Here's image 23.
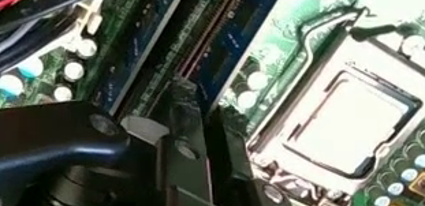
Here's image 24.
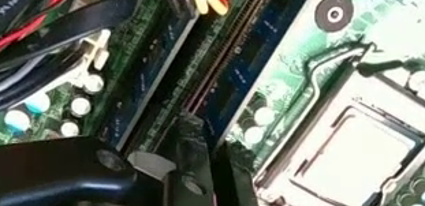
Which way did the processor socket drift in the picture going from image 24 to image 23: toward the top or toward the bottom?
Toward the top.
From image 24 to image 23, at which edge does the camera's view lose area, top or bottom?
Top.
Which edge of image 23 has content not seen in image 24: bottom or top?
Bottom.
